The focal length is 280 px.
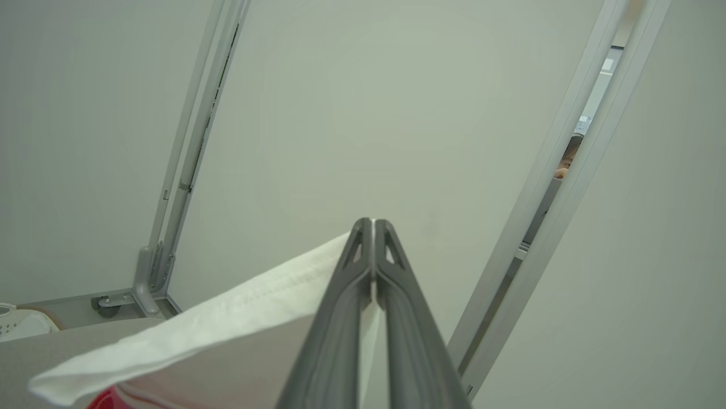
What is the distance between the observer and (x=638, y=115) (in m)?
0.421

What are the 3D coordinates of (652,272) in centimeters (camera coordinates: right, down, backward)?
(43.7, 10.7, -40.1)

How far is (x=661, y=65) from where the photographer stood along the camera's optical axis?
410mm

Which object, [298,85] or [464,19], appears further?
[298,85]

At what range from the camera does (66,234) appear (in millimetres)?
793

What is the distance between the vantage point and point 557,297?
1.510ft

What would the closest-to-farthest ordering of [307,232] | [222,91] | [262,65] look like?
[307,232] → [262,65] → [222,91]

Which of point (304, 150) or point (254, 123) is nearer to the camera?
point (304, 150)

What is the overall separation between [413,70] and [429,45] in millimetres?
56

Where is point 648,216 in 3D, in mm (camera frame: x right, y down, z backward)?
(435, 23, -407)

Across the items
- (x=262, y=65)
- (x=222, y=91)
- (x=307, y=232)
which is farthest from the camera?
(x=222, y=91)

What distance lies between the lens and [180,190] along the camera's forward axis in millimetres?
972

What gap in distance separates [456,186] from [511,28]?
11.90 inches

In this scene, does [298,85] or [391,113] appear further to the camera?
[298,85]

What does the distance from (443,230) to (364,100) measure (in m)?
0.340

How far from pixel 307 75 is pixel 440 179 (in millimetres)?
444

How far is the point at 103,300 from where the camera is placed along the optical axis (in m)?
0.916

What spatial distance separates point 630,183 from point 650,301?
180mm

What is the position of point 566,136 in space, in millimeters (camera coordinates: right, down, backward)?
(338, -107, -454)

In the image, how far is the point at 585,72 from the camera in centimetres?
43.9

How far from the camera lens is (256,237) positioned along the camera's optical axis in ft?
2.653

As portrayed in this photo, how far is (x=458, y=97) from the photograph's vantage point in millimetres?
544

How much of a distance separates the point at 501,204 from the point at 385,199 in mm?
228
